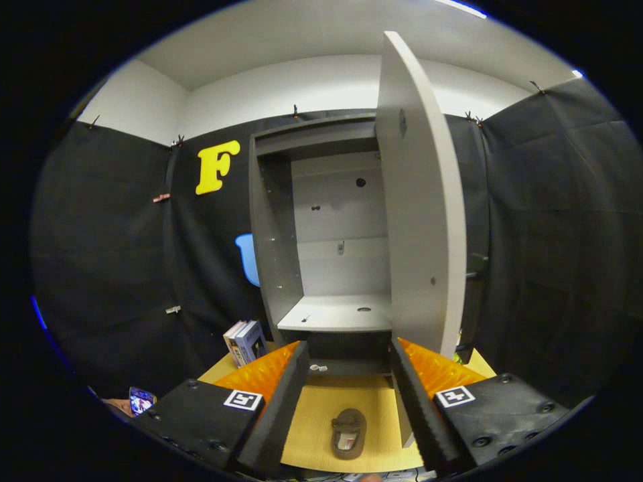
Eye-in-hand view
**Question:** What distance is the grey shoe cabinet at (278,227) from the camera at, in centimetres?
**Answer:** 65.8

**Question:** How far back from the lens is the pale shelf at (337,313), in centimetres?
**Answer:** 62.5

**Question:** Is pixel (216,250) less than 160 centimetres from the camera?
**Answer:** Yes

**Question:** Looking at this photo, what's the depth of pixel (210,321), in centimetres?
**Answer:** 97.7

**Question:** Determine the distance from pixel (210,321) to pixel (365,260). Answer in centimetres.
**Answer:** 87.4

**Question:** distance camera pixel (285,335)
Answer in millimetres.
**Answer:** 590

